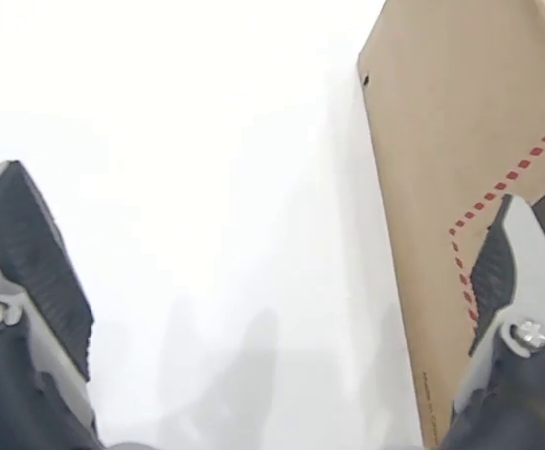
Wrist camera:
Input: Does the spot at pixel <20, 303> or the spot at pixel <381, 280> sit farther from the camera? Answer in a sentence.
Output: Comparing how far the spot at pixel <20, 303> and the spot at pixel <381, 280> are from the camera, the farther is the spot at pixel <381, 280>.
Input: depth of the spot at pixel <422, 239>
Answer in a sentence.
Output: As far as I can tell, the spot at pixel <422, 239> is 0.263 meters from the camera.
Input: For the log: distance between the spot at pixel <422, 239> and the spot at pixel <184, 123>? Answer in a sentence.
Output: The spot at pixel <422, 239> and the spot at pixel <184, 123> sit about 0.166 meters from each other.
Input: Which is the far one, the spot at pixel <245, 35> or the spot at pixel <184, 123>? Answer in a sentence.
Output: Checking the spot at pixel <245, 35> against the spot at pixel <184, 123>, the farther from the camera turns out to be the spot at pixel <245, 35>.
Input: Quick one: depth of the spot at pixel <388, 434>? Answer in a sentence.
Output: The distance from the camera to the spot at pixel <388, 434> is 0.252 meters.
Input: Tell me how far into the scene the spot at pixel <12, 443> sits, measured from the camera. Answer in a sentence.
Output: The spot at pixel <12, 443> is at a depth of 0.067 meters.
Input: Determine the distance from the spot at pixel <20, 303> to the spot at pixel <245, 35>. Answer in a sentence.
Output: The distance from the spot at pixel <20, 303> to the spot at pixel <245, 35> is 0.326 meters.
